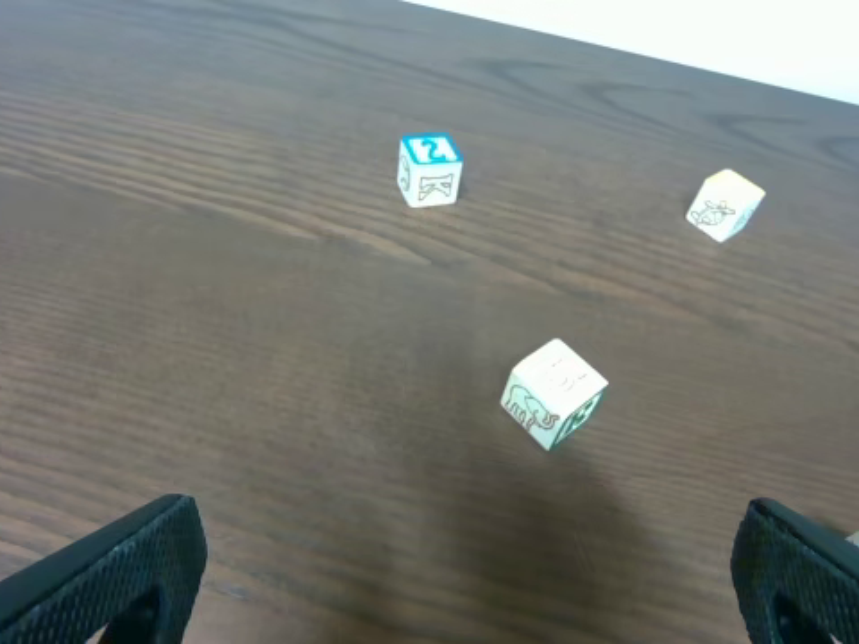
How far is the cube at x=553, y=392 beyond where the jaws currently end, along the gripper axis?
(A) 7.3 cm
(B) 12.8 cm
(C) 22.3 cm
(D) 39.1 cm
B
Gripper pointing at the cube at x=553, y=392 with under 5 cm of offset from its axis?
(A) No
(B) Yes
A
